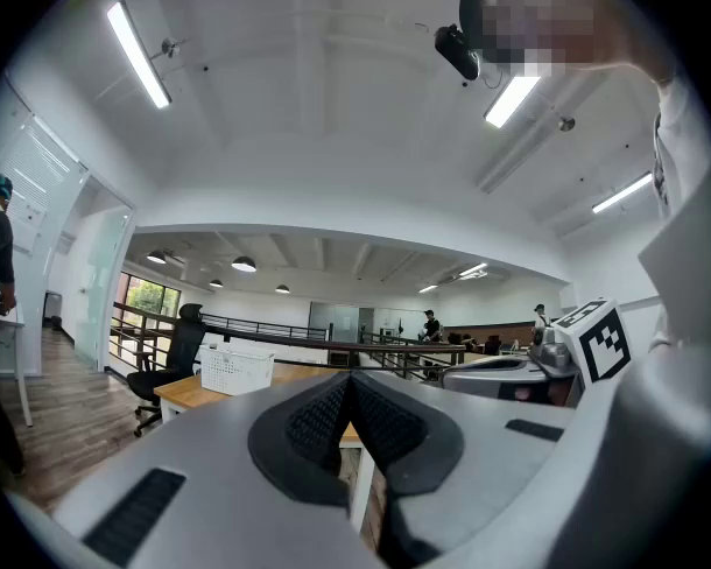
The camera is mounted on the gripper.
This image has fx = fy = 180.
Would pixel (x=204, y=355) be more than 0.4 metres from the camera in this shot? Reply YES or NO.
YES
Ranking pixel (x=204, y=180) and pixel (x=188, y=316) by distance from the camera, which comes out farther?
pixel (x=204, y=180)
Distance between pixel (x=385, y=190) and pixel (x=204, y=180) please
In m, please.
2.11
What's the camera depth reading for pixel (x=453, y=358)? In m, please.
1.69
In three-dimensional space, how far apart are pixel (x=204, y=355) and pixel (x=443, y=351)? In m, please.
1.92
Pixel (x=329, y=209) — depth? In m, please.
1.53
